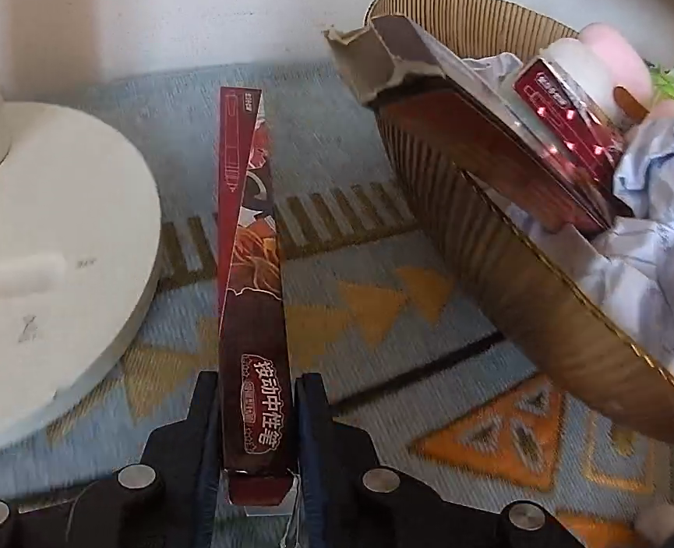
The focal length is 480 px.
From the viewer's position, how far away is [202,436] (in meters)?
0.091

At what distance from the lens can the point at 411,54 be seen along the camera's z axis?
0.078 meters

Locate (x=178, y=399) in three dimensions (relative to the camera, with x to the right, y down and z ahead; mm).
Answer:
(-44, 36, 128)

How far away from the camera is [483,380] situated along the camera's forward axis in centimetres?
16.1

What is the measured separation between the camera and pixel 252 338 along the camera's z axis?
0.372 ft

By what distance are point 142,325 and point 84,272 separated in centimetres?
2.4

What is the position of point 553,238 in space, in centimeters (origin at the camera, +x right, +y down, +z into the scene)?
(6.2, -1.0, 12.6)

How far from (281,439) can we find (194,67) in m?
0.204

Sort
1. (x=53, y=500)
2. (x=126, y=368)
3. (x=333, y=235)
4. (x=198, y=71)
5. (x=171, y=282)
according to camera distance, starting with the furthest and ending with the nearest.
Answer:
(x=198, y=71) → (x=333, y=235) → (x=171, y=282) → (x=126, y=368) → (x=53, y=500)

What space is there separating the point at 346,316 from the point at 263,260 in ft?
0.150

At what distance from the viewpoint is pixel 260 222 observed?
0.132 meters

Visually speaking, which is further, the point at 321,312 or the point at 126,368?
the point at 321,312

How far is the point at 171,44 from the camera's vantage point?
0.697ft

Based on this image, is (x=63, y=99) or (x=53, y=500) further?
(x=63, y=99)

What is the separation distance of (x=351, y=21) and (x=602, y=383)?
23.3 cm

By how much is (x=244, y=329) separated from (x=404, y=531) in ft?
0.210

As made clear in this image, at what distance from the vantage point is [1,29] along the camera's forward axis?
15.6cm

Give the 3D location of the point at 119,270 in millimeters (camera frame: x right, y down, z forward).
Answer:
(-64, -1, 131)

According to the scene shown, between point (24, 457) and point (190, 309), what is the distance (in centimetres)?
7.0

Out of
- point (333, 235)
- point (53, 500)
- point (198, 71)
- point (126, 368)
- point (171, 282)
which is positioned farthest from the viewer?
point (198, 71)

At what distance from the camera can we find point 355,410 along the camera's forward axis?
0.142 m

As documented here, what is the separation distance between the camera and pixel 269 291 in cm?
12.1
